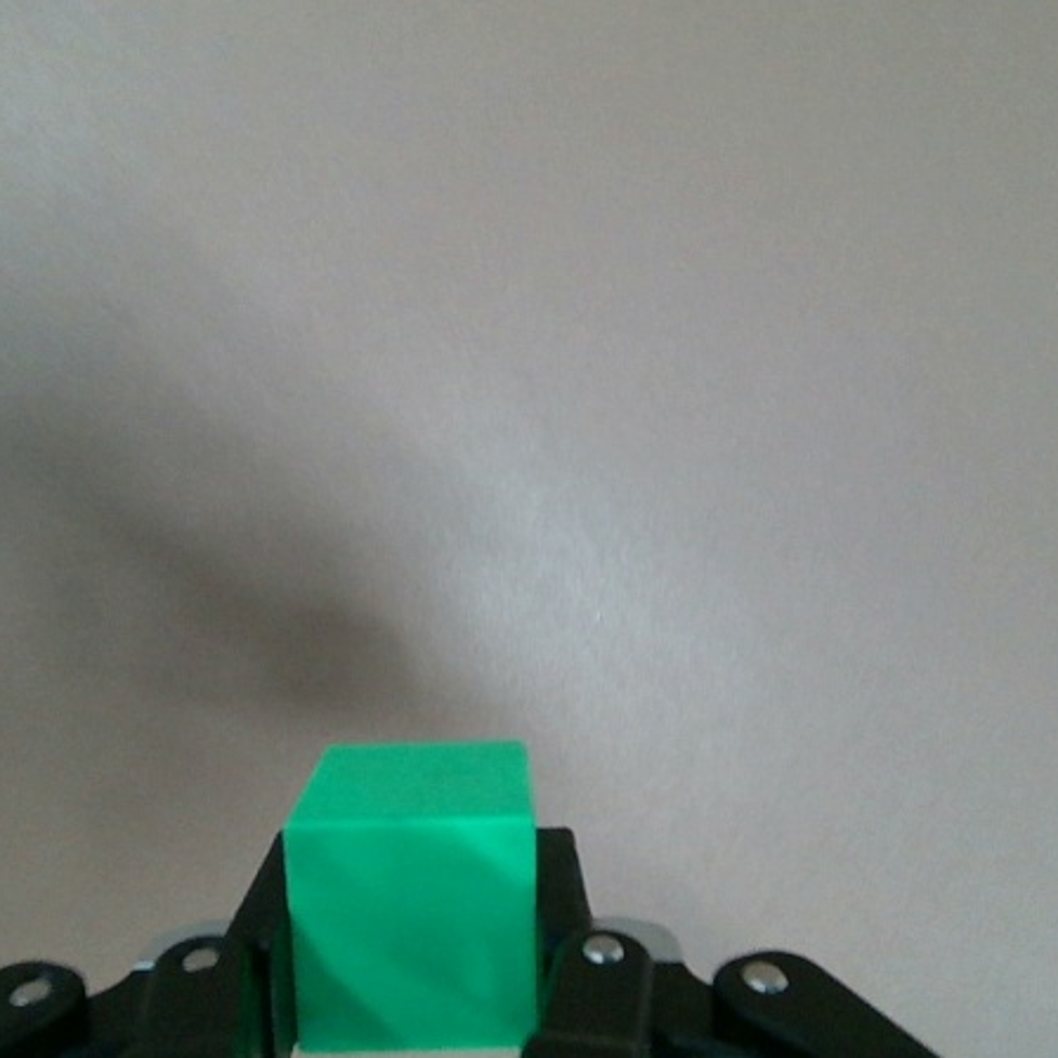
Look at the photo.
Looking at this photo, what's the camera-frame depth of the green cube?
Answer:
12.9 centimetres
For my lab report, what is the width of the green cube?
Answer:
3.5 centimetres
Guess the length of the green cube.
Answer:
5.0 centimetres
